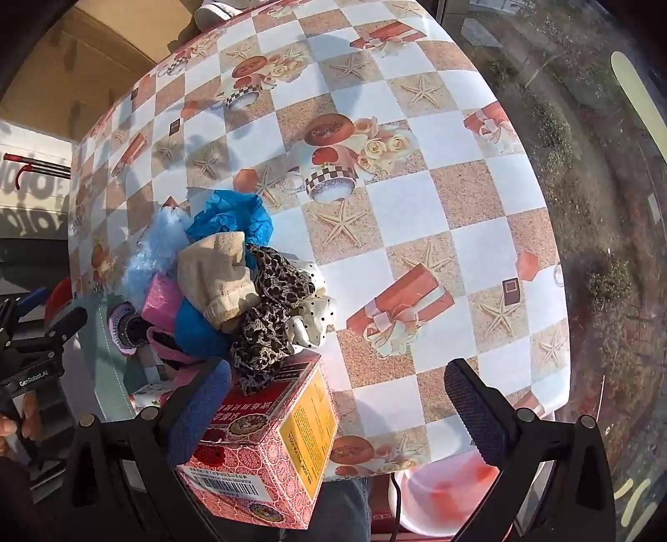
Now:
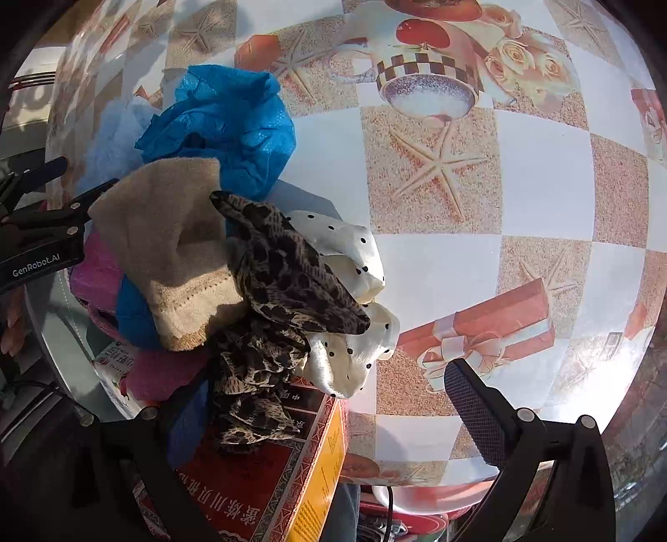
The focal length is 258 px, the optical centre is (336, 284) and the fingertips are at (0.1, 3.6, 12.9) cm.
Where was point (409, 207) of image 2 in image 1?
[332, 248]
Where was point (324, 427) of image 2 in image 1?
[309, 373]
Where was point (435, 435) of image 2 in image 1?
[402, 399]
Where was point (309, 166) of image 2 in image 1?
[281, 238]
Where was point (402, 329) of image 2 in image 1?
[346, 316]
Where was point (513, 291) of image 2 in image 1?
[405, 275]
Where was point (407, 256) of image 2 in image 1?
[337, 273]
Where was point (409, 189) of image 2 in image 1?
[330, 239]
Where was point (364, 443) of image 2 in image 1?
[353, 422]
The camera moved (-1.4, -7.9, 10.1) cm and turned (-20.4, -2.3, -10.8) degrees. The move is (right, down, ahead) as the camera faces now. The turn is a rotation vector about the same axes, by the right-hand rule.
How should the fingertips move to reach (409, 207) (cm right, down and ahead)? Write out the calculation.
Match in image 1: (332, 248)
Lens distortion: small
With the camera's turn undone = (332, 248) rotated by (20.4, 2.3, 10.8) degrees = (360, 146)
Shift in y = 146 - 207 = -61 px
Pixels from centre = 146 - 284 = -138 px
Depth = (focal length * move down - pixels from centre * move ahead) / shift = (258 * (-7.9) - (-138) * 10.1) / (-61) = (-2038.2 - (-1393.8)) / (-61) = -644.4 / (-61) = 10.6 cm
Right of the camera ~ 3.2 cm
Down from the camera ~ -3.4 cm
Offset = (right, down, depth) - fingertips = (3.2, -3.4, 10.6) - (0.1, 3.6, 12.9) = (3.1, -7.0, -2.3) cm
Would closing now pinch that exact spot? no
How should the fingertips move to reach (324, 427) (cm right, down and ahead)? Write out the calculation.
Match in image 1: (309, 373)
Lens distortion: noticeable, but triangulation still works here
With the camera's turn undone = (309, 373) rotated by (20.4, 2.3, 10.8) degrees = (314, 273)
Shift in y = 273 - 427 = -154 px
Pixels from centre = 273 - 284 = -11 px
Depth = (focal length * move down - pixels from centre * move ahead) / shift = (258 * (-7.9) - (-11) * 10.1) / (-154) = (-2038.2 - (-111.1)) / (-154) = -1927.1 / (-154) = 12.5 cm
Right of the camera ~ -0.7 cm
Down from the camera ~ 7.8 cm
Offset = (right, down, depth) - fingertips = (-0.7, 7.8, 12.5) - (0.1, 3.6, 12.9) = (-0.8, 4.2, -0.4) cm
Would closing now pinch that exact spot? no
